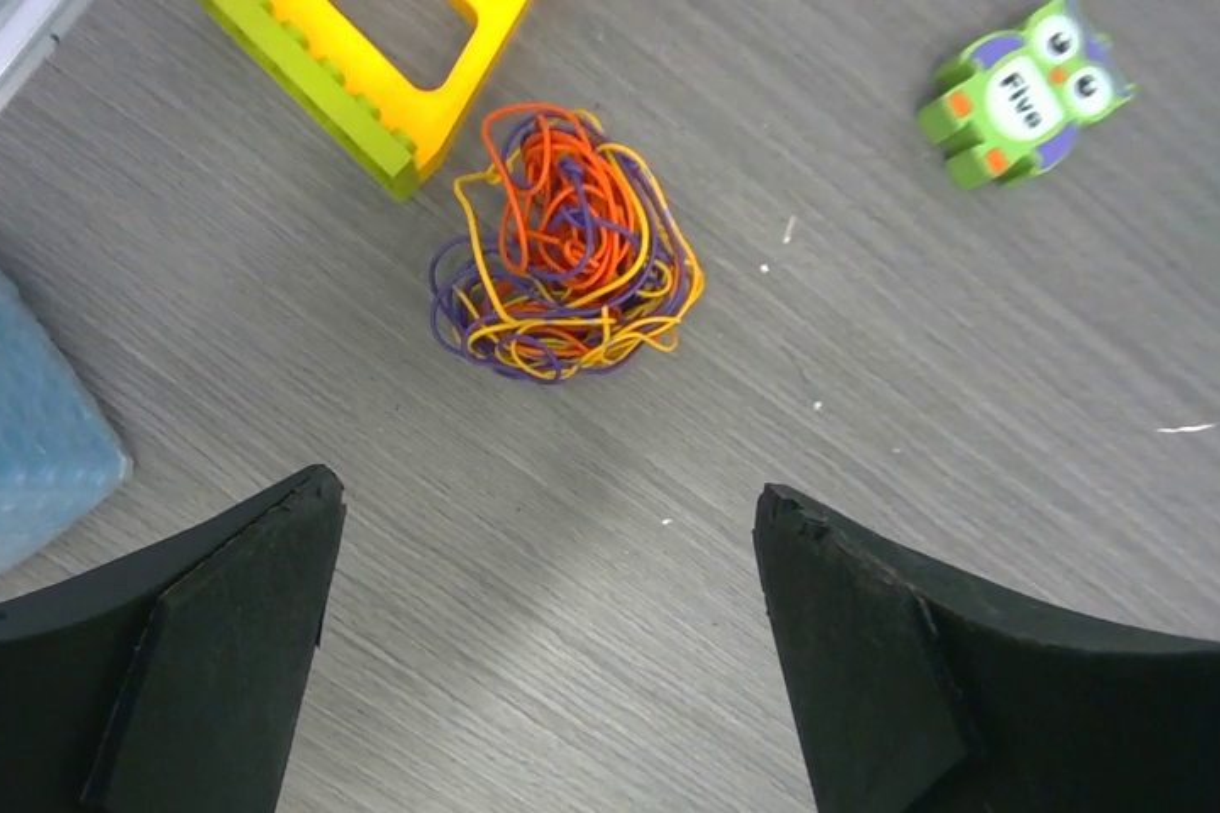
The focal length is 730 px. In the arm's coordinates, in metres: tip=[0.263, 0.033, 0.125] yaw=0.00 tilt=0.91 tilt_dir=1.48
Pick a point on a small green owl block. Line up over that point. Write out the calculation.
Small green owl block: at (1032, 83)
Spot straight below the gripper: (510, 470)
Gap right in the image: about 0.190 m
Gap up in the image: about 0.142 m
Image right, in the arm's axes = (cos(yaw), sin(yaw)) = (cos(0.00), sin(0.00)) = (1.000, 0.000)
Image up, in the arm's axes = (-sin(yaw), cos(yaw)) = (0.000, 1.000)
Move = gap right * image right + gap up * image up = 0.190 * (1.000, 0.000) + 0.142 * (0.000, 1.000) = (0.190, 0.142) m
Goal = tip + move = (0.263, 0.033) + (0.190, 0.142) = (0.453, 0.175) m
Distance to move = sqrt(0.190^2 + 0.142^2) = 0.237 m
Lined up before moving (within 0.02 m)? 0.237 >= 0.02, so no
